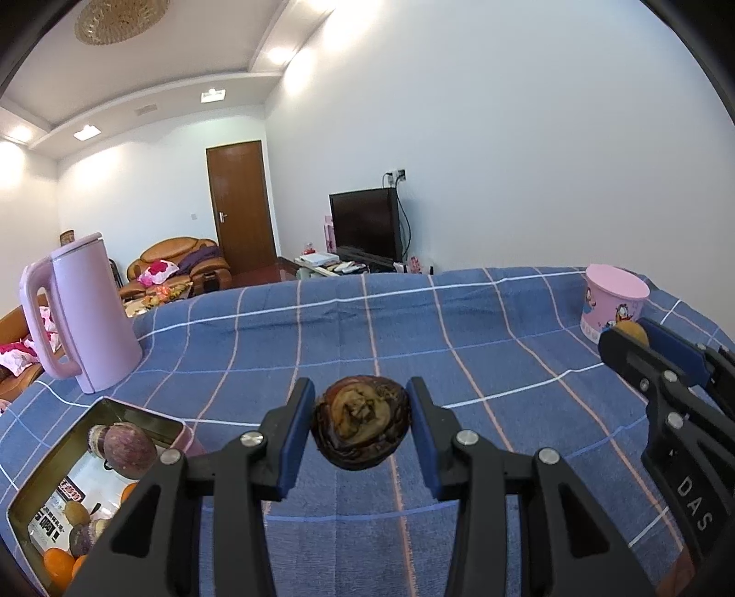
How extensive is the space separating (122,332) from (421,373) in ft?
1.383

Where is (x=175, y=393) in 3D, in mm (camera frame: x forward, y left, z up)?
(267, 214, -92)

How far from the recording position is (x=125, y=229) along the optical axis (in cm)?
282.1

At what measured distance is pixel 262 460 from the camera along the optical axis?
70 mm

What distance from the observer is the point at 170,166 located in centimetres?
294.5

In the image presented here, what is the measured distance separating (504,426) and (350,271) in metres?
1.682

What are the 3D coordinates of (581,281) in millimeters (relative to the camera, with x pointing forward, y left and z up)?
(335, -345, 51)

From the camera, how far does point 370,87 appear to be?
1434 millimetres

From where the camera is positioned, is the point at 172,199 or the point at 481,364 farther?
the point at 172,199

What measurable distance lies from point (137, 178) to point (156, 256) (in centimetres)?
131.7

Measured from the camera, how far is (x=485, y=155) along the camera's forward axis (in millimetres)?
1018

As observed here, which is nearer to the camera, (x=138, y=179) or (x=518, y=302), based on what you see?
(x=518, y=302)

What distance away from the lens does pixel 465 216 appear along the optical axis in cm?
125.0

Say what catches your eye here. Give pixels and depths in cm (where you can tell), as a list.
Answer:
- dark brown wrinkled fruit [361,422]: 9.5 cm
- blue checked cloth [413,331]: 33.6 cm
- tall pink kettle [88,318]
- open metal tin [28,500]

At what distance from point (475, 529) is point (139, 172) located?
181.88 inches

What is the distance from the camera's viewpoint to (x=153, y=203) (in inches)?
117.14

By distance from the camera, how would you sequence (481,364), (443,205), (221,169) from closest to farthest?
(481,364)
(443,205)
(221,169)

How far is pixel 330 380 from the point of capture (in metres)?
0.279
